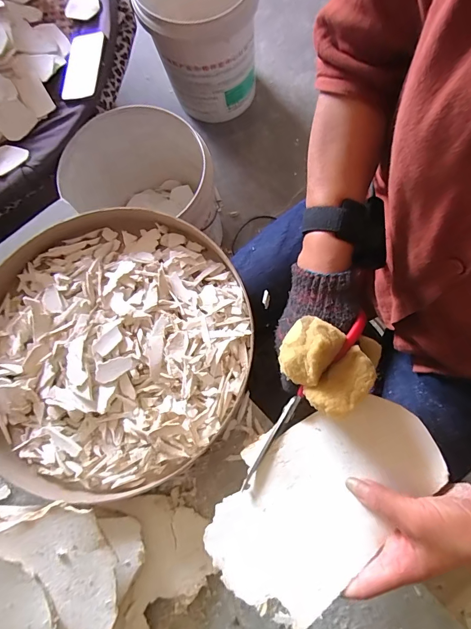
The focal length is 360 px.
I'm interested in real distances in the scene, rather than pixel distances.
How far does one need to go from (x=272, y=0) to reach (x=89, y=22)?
24.49 inches

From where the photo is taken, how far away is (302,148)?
1.01 meters

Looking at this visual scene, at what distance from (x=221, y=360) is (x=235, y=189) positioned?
737 mm

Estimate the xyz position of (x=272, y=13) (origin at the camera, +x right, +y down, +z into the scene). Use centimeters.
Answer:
(11.3, -91.4, 100.1)

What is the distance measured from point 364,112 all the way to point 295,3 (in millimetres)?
1077

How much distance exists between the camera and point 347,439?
0.33 m

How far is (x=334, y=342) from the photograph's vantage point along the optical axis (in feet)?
0.92

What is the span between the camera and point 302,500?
0.32 meters

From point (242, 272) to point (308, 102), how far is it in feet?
2.71

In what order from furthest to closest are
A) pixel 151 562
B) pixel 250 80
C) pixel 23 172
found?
pixel 250 80 > pixel 23 172 > pixel 151 562

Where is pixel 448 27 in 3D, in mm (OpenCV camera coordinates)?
(110, -149, 163)

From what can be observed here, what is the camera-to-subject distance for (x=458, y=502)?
10.72 inches

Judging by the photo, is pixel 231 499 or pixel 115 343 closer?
pixel 231 499

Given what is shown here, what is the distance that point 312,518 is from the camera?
0.32 metres

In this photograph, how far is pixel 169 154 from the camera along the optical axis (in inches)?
32.51

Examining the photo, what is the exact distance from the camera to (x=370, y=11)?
0.23 metres

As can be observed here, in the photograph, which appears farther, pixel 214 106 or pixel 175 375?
pixel 214 106

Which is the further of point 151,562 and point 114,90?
point 114,90

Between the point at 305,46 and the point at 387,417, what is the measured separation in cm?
114.0

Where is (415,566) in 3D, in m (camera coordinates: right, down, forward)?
(0.136, 0.187, 0.276)

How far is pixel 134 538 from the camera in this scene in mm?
376

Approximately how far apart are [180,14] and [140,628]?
1.19 metres

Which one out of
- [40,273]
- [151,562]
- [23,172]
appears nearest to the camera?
[151,562]
